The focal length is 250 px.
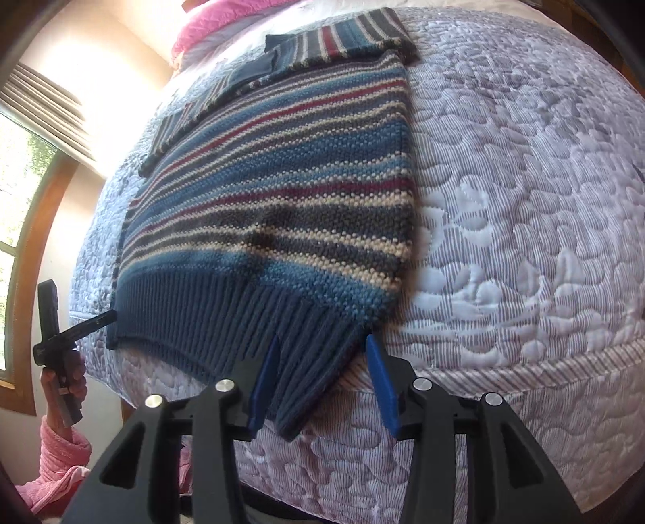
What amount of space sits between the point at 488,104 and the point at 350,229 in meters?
0.170

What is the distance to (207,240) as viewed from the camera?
20.8 centimetres

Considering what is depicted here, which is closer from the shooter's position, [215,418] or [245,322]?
[215,418]

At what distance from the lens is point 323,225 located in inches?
6.29

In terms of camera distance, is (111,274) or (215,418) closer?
(215,418)

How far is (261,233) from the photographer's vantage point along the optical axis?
0.182 m

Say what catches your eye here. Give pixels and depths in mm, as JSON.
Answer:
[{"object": "sweater", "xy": [282, 202], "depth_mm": 183}]

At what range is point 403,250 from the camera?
12.4 cm

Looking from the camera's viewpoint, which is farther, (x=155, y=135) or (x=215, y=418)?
(x=155, y=135)

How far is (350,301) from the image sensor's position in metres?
0.134

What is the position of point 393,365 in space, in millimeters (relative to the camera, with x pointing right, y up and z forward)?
(28, -36, 90)

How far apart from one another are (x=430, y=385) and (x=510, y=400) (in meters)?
0.068

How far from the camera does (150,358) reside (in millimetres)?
223

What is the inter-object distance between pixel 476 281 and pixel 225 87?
1.520 feet

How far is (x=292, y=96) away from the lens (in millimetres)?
227

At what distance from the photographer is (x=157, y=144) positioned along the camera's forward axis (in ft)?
1.367

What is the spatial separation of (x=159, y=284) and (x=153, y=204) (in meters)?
0.164

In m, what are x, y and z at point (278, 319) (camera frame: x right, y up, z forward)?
(-0.029, -0.029, 0.154)
